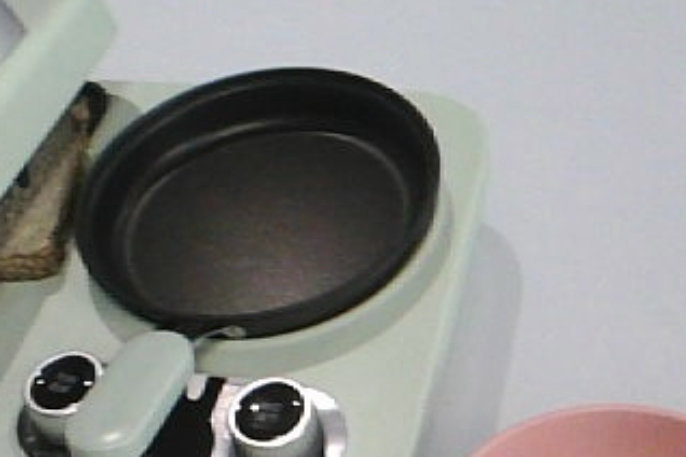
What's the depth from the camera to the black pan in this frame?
Close to 49.7 centimeters.
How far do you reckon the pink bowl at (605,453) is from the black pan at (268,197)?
Somewhere around 19.7 centimeters.
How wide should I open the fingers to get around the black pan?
16.2 centimeters, roughly.
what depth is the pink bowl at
The depth is 38.5 centimeters.
